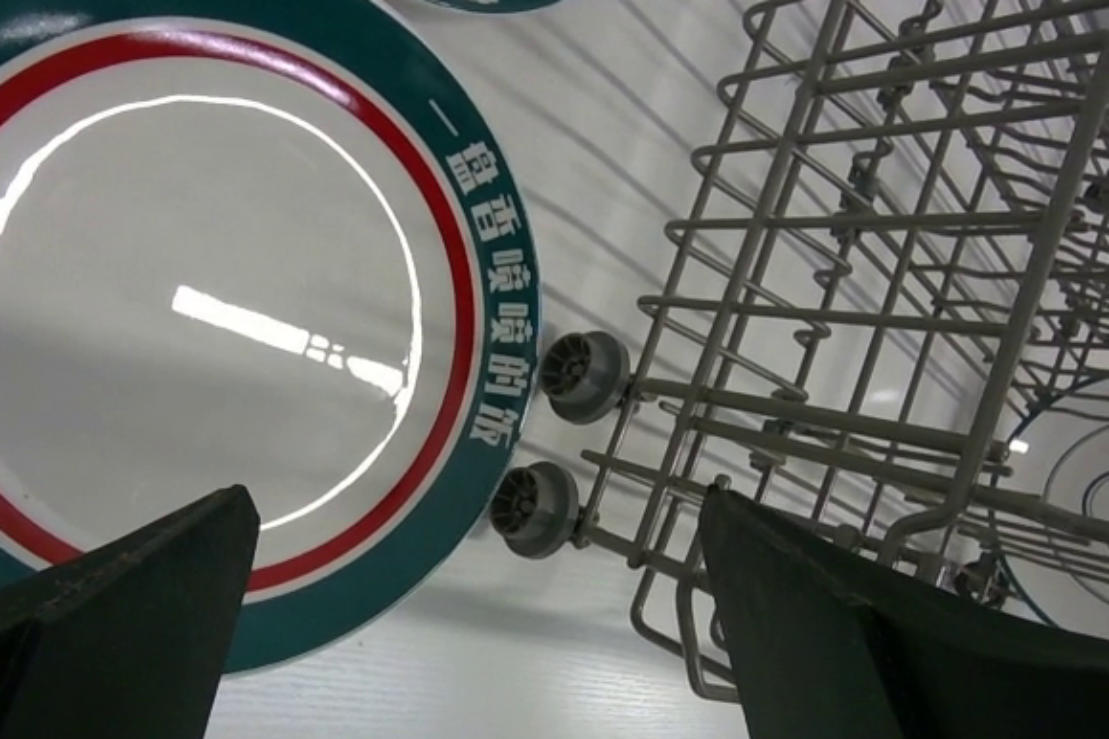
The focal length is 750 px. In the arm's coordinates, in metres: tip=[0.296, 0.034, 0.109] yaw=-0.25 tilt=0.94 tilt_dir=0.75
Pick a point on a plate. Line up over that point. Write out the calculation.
Plate: pixel (207, 230)
Going straight down, the gripper lands at: (288, 440)
Offset right in the picture ≈ -0.022 m
Offset up in the picture ≈ 0.061 m
Picture right, in the arm's axes = (cos(yaw), sin(yaw)) = (cos(-0.25), sin(-0.25)) = (0.969, -0.247)
Picture up, in the arm's axes = (-sin(yaw), cos(yaw)) = (0.247, 0.969)
Move = offset right × picture right + offset up × picture up = -0.022 × (0.969, -0.247) + 0.061 × (0.247, 0.969) = (-0.006, 0.065) m
Goal = tip + move = (0.296, 0.034) + (-0.006, 0.065) = (0.290, 0.099) m
Length of the move = √((-0.006)² + 0.065²) = 0.065 m
Already lined up (within 0.02 m)? 0.065 ≥ 0.02, so no
